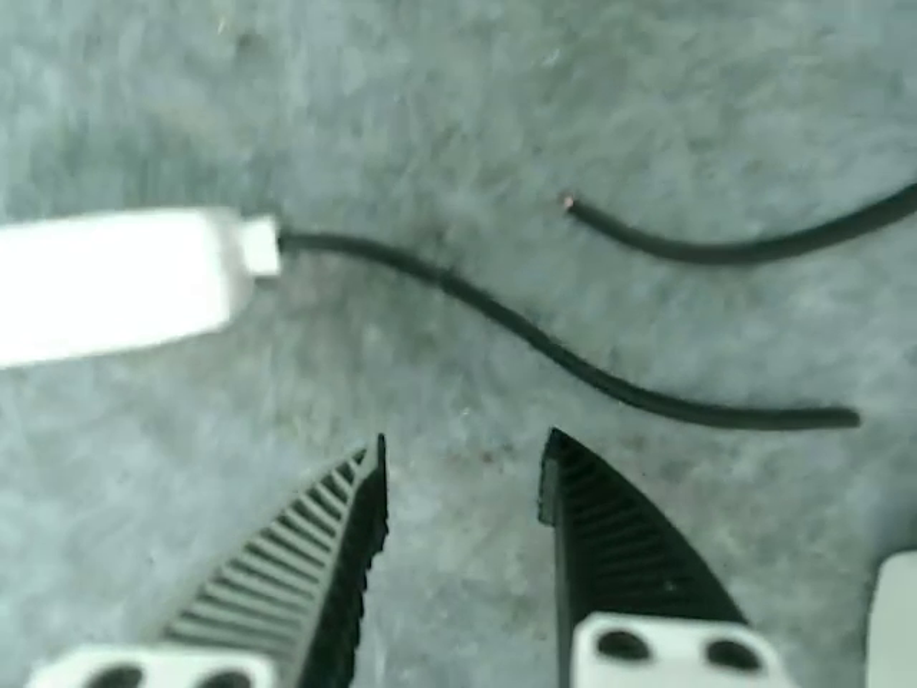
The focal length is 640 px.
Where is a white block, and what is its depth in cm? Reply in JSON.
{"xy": [116, 287], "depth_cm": 10.4}
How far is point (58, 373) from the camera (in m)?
0.13
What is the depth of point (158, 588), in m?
0.15
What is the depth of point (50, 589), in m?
0.14
